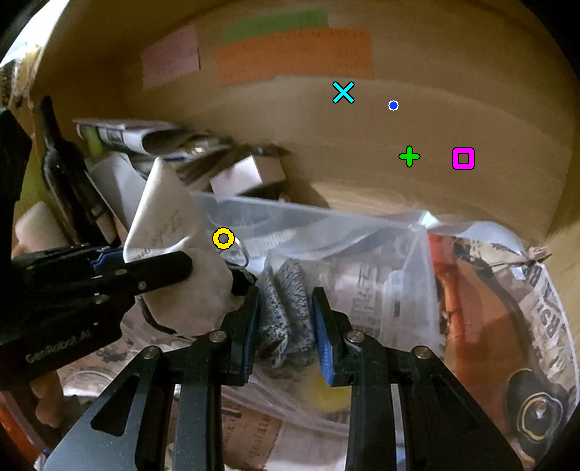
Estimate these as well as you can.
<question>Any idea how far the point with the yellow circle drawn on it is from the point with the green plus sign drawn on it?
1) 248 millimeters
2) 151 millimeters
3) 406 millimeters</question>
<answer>1</answer>
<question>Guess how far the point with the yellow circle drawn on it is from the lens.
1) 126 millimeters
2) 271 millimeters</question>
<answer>2</answer>
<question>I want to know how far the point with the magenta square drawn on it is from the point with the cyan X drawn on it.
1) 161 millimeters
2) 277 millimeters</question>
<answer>1</answer>
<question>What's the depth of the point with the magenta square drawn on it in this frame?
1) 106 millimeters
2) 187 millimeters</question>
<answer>2</answer>
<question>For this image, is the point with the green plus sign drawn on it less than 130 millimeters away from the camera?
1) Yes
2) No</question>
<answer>2</answer>
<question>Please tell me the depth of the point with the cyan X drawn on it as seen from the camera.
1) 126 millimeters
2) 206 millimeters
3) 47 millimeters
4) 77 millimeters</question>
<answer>2</answer>
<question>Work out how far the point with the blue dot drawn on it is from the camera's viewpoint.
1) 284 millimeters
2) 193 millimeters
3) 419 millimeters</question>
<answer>2</answer>
